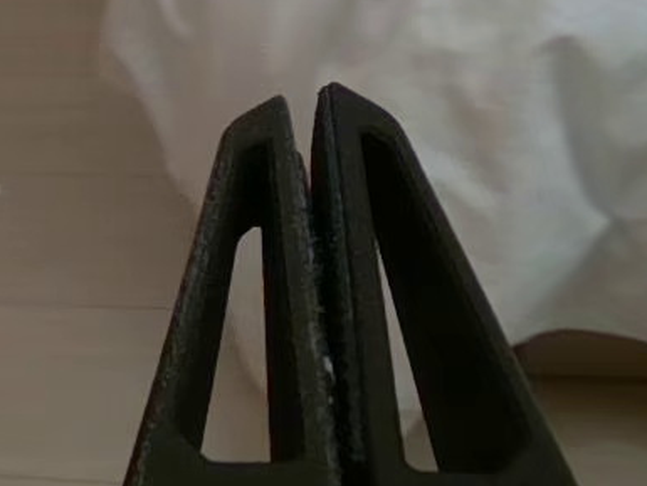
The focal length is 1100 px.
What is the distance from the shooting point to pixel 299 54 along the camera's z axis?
0.65 meters

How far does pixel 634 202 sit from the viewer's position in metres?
0.63

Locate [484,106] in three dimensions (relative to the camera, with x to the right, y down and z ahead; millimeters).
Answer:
(85, -74, 593)

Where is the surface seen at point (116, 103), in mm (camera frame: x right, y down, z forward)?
(-244, -165, 1267)

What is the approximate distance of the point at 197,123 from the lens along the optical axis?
738 millimetres

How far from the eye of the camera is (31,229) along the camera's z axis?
3.620 feet

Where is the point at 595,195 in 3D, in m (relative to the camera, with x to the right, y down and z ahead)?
(0.152, -0.028, 0.634)

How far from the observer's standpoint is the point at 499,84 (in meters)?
0.58

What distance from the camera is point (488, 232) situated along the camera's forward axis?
619 millimetres

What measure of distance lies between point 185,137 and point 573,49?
294 millimetres

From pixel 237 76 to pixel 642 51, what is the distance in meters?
0.24

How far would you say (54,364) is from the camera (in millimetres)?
975

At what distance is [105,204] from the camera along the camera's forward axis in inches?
44.66

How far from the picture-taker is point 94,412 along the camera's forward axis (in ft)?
3.06
